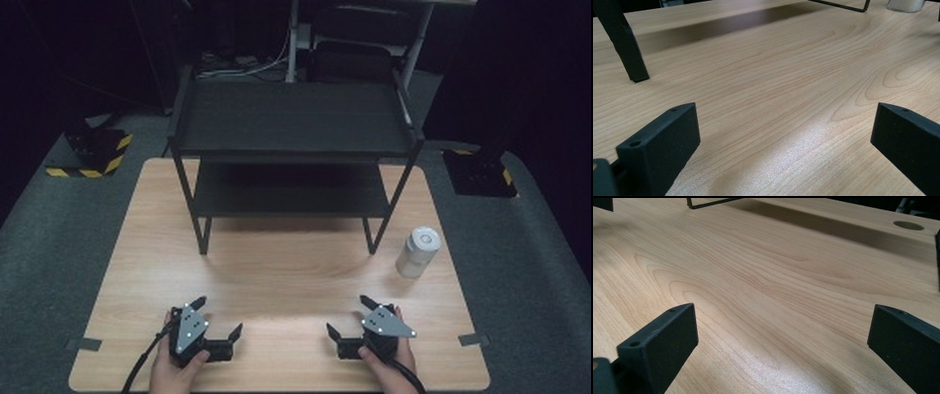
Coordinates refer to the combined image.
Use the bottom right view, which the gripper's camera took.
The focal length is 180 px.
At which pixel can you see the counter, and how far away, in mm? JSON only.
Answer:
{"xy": [908, 225], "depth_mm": 498}

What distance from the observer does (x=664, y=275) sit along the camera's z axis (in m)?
0.259

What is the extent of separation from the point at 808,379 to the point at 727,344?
8.3cm

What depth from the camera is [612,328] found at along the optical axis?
0.185m

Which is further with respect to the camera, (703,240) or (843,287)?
(703,240)

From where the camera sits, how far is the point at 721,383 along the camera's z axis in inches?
5.86

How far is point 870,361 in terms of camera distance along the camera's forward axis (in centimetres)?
17.1

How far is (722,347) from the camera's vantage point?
174 mm

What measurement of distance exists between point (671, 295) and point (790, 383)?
0.177 m

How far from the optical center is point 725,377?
0.153m

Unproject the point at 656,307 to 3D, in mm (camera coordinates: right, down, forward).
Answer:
(-130, 14, 210)

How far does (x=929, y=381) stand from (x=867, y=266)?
27.9cm

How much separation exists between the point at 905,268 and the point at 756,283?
0.877 ft

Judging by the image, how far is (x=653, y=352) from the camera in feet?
0.199

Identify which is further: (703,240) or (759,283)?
(703,240)

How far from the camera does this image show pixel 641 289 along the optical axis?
23.3 cm

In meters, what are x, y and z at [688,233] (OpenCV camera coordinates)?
(-0.165, -0.133, 0.376)

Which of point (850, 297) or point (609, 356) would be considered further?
point (850, 297)
